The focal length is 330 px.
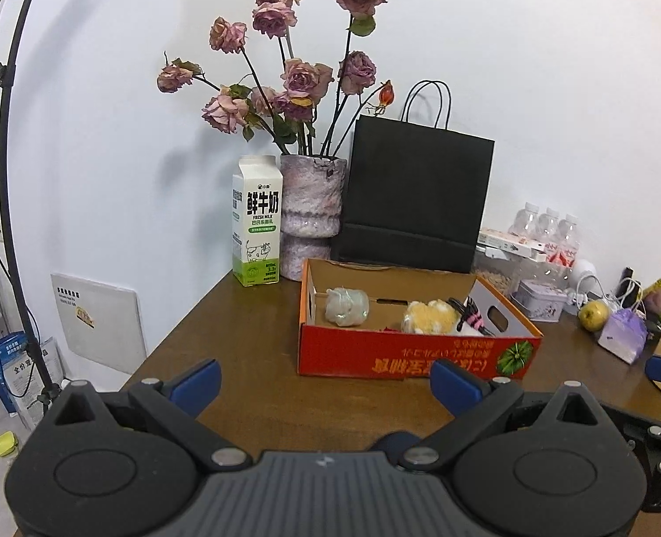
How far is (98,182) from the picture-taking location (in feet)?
2.36

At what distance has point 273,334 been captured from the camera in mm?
446

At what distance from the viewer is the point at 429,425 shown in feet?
1.01

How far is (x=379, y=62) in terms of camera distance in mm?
576

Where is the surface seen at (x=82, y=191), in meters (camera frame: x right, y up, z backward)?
(-0.716, 0.230, -0.731)

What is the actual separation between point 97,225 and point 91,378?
2.132 feet

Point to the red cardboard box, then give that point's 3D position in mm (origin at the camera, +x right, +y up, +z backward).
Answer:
[416, 352], at (99, -96, -360)

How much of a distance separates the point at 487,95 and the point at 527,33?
21.4 centimetres

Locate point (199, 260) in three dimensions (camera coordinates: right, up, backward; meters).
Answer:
(-0.322, 0.022, -0.764)

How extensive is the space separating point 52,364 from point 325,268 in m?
1.21

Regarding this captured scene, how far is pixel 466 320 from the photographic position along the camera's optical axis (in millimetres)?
430

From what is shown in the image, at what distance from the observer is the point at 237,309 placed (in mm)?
500

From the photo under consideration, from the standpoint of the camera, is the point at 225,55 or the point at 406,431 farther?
the point at 225,55

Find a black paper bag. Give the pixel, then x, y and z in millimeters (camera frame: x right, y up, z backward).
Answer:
(416,194), at (152, 131, -559)

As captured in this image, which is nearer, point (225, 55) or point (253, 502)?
point (253, 502)

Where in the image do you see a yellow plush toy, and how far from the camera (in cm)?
(431, 317), 42.4 cm

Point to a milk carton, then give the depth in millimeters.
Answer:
(257, 221), 552 millimeters

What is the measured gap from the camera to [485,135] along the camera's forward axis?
1.973ft

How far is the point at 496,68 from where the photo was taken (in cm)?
54.5

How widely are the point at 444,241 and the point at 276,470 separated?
0.57 meters

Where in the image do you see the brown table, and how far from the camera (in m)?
(249, 339), 0.428 m

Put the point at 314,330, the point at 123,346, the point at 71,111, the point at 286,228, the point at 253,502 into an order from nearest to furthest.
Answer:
the point at 253,502 → the point at 314,330 → the point at 286,228 → the point at 71,111 → the point at 123,346
